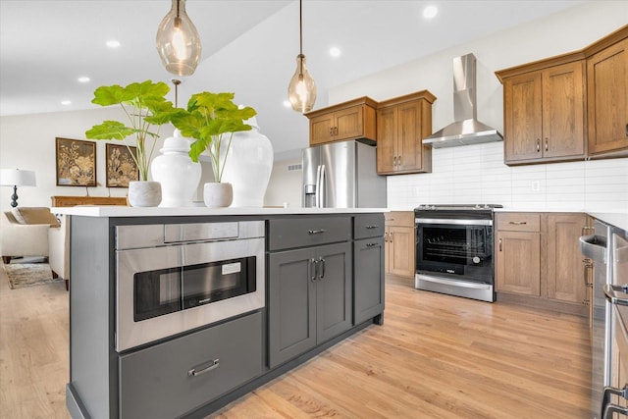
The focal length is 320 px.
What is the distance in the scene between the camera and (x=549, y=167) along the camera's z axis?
3186 mm

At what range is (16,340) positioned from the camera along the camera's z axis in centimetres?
221

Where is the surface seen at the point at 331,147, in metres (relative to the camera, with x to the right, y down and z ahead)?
(0.23, -0.84, 4.37)

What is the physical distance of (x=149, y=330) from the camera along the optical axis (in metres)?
1.14

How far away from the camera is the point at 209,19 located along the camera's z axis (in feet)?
12.7

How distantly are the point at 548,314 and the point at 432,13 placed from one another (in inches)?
125

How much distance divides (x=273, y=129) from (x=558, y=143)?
18.5 ft

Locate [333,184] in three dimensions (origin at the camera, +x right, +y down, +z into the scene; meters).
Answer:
(0.26, -0.33, 4.35)

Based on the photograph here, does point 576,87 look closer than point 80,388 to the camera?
No

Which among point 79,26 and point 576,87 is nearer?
point 576,87

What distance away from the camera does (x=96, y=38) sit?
3736 mm

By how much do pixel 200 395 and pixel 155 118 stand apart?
1.15 m

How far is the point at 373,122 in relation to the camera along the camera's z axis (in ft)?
13.9

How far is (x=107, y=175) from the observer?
725 cm

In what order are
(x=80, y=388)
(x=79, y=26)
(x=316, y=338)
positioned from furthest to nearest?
(x=79, y=26), (x=316, y=338), (x=80, y=388)

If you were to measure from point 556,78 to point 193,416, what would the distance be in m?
3.73

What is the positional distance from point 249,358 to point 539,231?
277 cm

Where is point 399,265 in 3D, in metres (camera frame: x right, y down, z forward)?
(1.03, 0.67, 3.84)

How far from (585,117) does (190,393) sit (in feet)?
11.7

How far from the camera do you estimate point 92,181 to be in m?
7.02

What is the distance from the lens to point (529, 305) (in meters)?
2.98

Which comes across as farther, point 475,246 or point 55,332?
point 475,246

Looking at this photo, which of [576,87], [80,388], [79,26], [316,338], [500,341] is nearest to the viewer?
[80,388]
